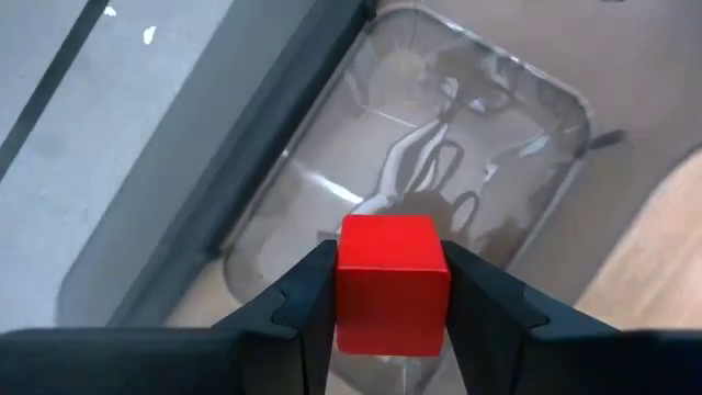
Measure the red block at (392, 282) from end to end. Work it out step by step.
Actual size ≈ 3.8 cm
Opposite edges: (390, 355), (395, 216)
Size in pixels = √((395 - 390)² + (355 - 216)²) = 139 px
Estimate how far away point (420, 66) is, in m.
0.18
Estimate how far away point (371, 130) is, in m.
0.18
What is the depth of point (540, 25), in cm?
16.9
